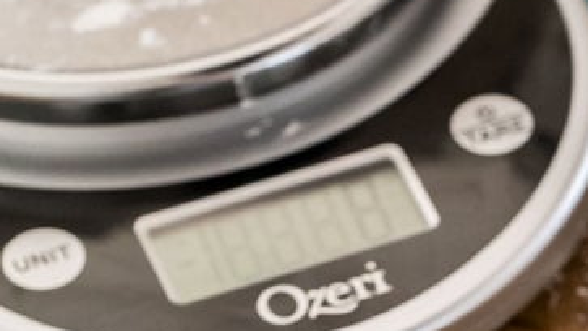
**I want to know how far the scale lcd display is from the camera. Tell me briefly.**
Estimated at 59.6 centimeters.

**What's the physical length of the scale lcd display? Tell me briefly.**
About 5.5 centimeters, I think.

